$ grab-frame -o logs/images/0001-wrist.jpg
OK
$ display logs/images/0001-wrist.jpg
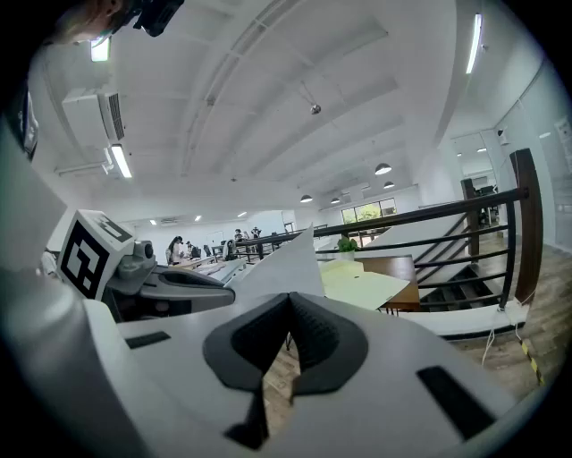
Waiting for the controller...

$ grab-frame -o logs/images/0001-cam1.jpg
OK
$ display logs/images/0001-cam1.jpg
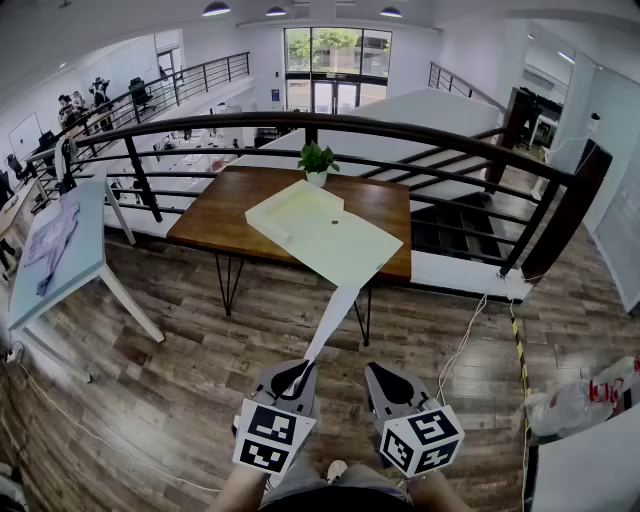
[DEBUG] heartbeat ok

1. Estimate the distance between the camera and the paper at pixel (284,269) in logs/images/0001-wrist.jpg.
Approx. 0.18m
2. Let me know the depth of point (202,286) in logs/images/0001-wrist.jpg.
Approx. 0.13m
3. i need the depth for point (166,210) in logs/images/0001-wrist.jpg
Approx. 3.52m
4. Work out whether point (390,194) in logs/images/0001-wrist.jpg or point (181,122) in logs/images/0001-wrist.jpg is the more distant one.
Point (390,194) in logs/images/0001-wrist.jpg
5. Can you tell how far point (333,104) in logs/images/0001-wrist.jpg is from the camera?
Approx. 2.34m
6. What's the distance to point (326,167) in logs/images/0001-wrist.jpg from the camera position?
Approx. 4.91m
